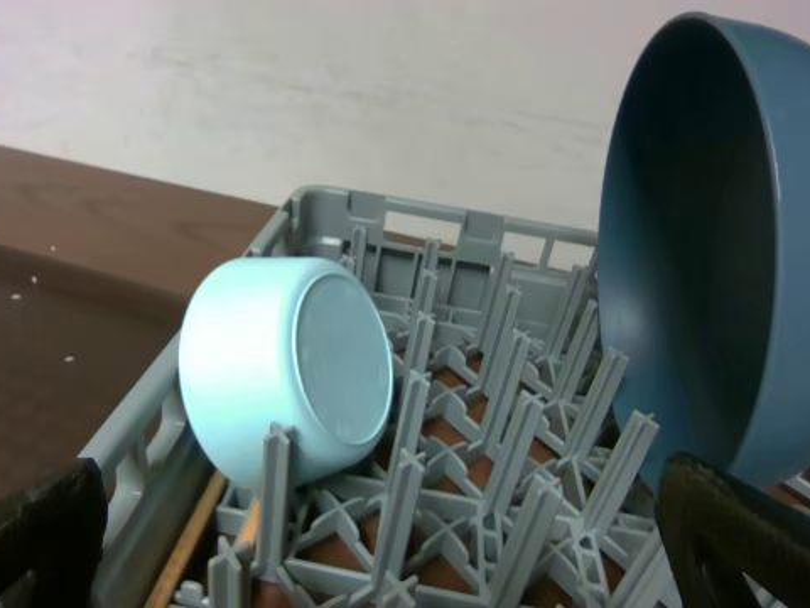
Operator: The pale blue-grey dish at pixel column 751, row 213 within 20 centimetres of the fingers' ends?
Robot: no
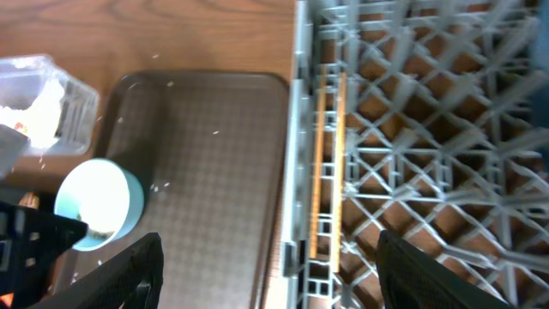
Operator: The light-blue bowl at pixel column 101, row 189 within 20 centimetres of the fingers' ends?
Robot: no
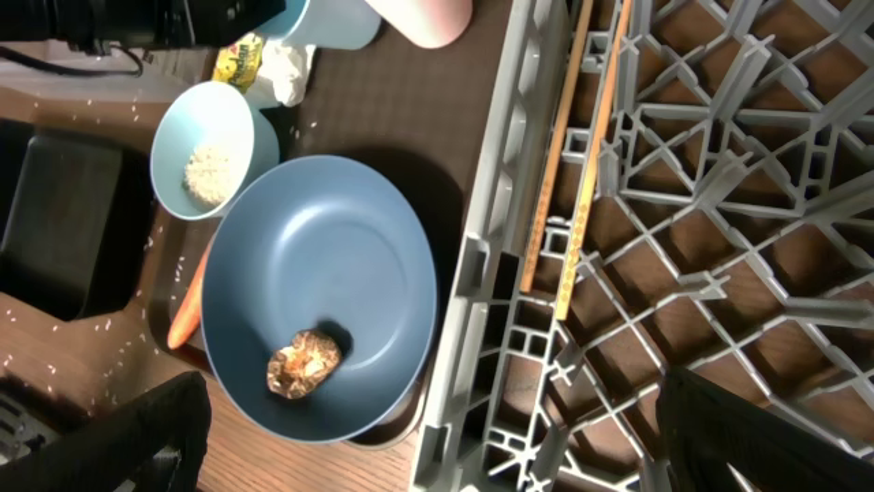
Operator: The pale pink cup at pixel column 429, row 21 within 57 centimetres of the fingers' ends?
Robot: yes
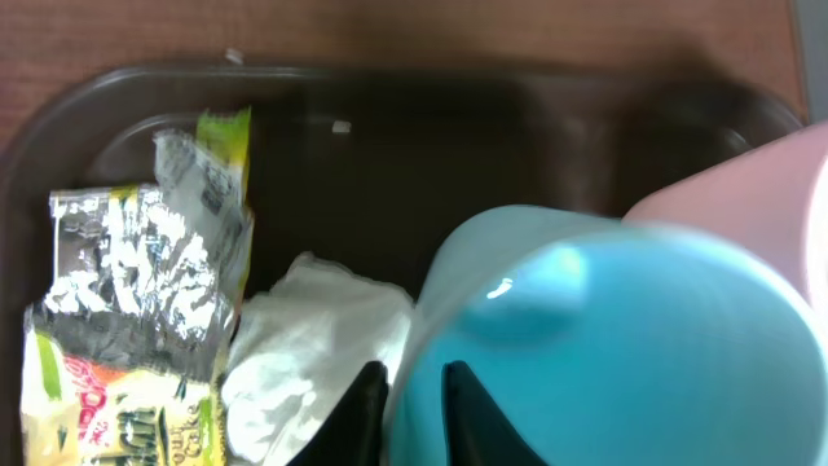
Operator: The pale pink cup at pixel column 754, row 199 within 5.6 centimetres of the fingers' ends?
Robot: no
